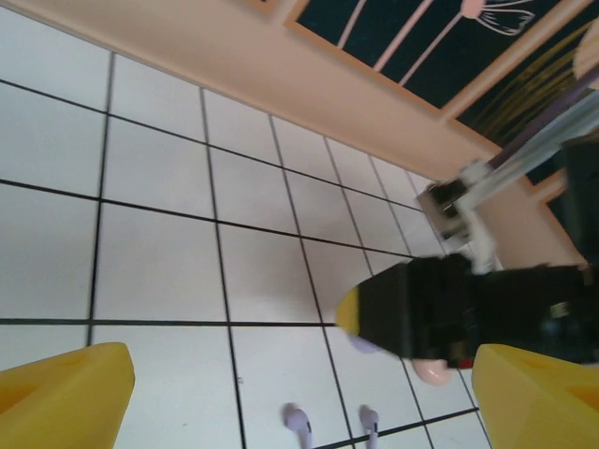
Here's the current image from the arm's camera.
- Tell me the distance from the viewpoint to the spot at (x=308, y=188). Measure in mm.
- Roughly 467 millimetres.
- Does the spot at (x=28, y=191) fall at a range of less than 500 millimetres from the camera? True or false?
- True.
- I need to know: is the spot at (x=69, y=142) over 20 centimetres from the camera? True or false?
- True.
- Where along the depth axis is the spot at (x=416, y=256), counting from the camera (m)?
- Roughly 0.533 metres.
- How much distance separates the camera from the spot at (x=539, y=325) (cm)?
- Roughly 19.7 centimetres.
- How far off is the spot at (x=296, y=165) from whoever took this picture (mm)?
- Roughly 479 millimetres.
